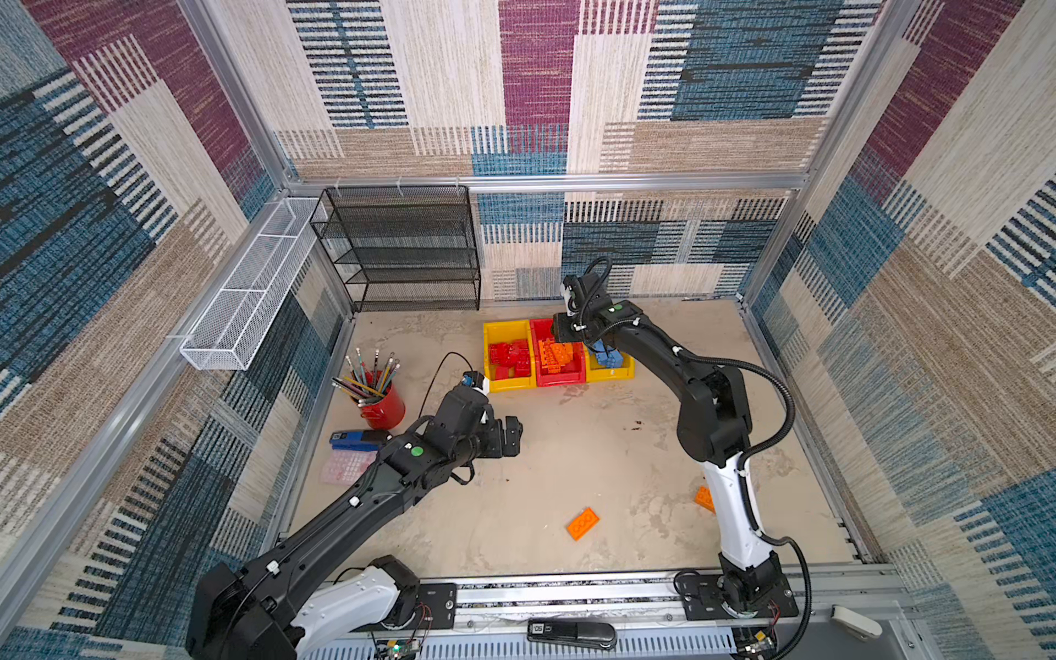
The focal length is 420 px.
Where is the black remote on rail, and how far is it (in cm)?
(570, 633), 67.7 cm
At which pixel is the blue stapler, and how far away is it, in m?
(347, 440), 0.924 m
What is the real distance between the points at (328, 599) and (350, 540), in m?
0.14
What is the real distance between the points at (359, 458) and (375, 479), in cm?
45.6
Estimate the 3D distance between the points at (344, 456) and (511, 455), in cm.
44.0
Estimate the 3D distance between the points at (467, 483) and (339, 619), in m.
0.23
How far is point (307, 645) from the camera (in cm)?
47.3
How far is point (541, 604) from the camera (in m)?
0.76
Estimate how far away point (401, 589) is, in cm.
63.5
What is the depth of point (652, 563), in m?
0.80
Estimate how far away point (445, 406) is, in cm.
58.8
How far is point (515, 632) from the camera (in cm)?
72.7
